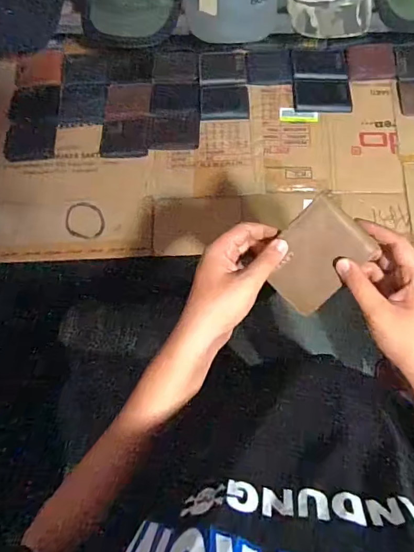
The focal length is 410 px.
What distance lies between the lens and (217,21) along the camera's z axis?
2.385 ft

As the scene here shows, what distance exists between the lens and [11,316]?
3.123 ft

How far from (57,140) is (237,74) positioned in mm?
454

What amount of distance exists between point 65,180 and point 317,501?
32.93 inches

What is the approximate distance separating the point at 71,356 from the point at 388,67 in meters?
0.99

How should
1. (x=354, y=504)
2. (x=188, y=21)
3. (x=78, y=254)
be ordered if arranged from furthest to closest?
(x=78, y=254) > (x=188, y=21) > (x=354, y=504)

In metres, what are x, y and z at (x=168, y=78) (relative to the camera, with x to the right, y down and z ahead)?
(-0.095, -0.482, 0.932)

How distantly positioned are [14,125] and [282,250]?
2.637 feet

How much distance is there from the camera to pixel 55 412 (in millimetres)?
988

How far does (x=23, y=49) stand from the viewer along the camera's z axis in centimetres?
90.5

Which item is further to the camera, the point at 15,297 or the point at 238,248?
the point at 15,297

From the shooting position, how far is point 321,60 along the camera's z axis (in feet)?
2.95

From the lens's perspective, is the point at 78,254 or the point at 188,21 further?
the point at 78,254

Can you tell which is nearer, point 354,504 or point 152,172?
point 354,504

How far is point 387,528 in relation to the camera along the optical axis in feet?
0.89

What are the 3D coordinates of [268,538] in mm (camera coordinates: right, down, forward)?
(35, 137, 264)

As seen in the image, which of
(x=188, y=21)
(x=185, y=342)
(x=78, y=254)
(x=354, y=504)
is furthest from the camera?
(x=78, y=254)

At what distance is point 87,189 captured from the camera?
92.9cm

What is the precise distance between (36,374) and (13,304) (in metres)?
0.15

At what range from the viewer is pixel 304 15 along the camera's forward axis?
2.241ft

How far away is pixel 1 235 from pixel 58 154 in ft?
0.70

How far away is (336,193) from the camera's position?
893mm

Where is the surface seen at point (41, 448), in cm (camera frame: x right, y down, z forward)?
(-33.1, 32.9, 97.8)
